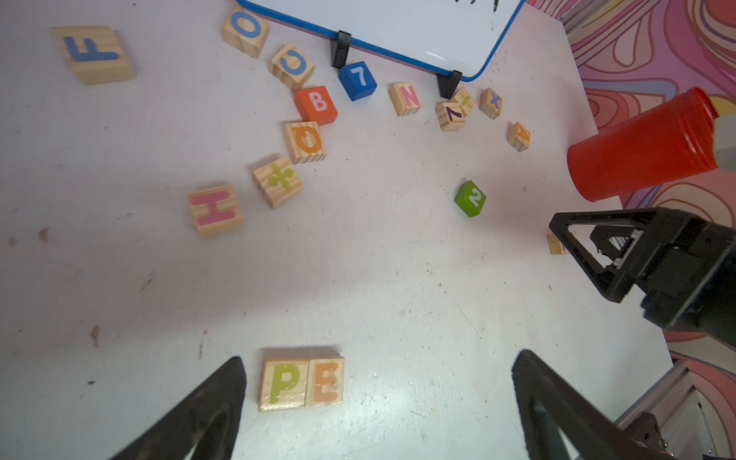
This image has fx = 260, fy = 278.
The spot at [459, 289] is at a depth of 11 inches.
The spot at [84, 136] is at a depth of 7 inches.
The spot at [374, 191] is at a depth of 10 inches.
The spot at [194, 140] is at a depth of 8 inches.
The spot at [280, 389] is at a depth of 7 inches.
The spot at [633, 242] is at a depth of 7 inches.
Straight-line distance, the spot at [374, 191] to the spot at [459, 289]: 5 inches.
